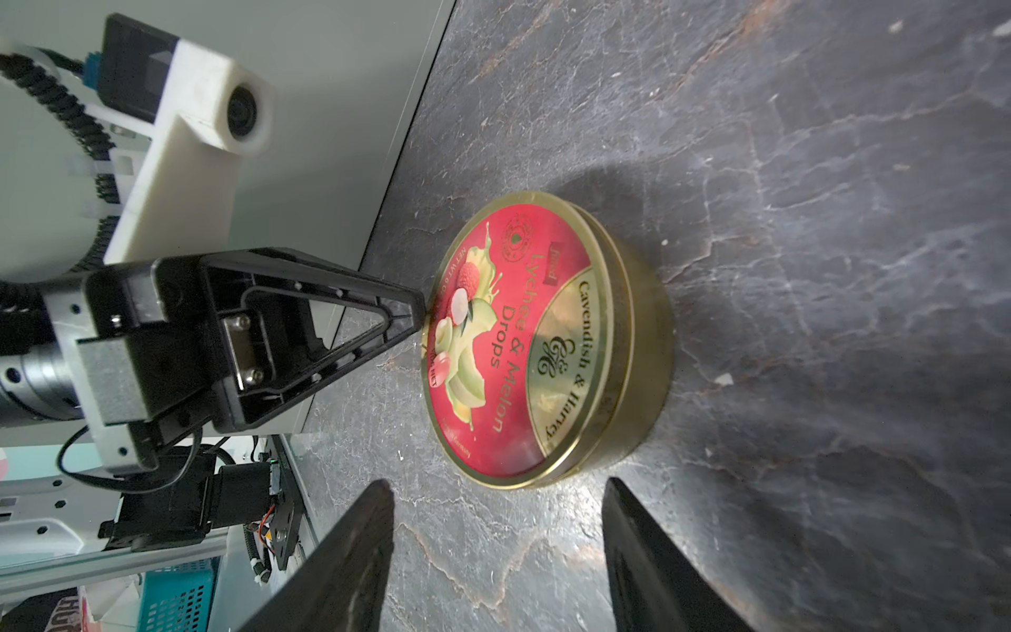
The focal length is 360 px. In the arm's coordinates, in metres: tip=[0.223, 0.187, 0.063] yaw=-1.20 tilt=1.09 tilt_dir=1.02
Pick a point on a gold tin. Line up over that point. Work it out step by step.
Gold tin: at (549, 332)
Where the gripper would land: (530, 496)
Offset right in the image ≈ 0.012 m
Offset up in the image ≈ 0.044 m
Image right, in the arm's axes = (cos(yaw), sin(yaw)) = (cos(-1.20), sin(-1.20)) = (0.362, -0.932)
Image up, in the arm's axes = (-sin(yaw), cos(yaw)) = (0.932, 0.362)
Move = offset right × image right + offset up × image up = 0.012 × (0.362, -0.932) + 0.044 × (0.932, 0.362) = (0.045, 0.005) m
Target = tip + move = (0.223, 0.187) + (0.045, 0.005) = (0.268, 0.192) m
Length of the move = √(0.045² + 0.005²) = 0.045 m
Already lined up (within 0.02 m)? 0.045 ≥ 0.02, so no
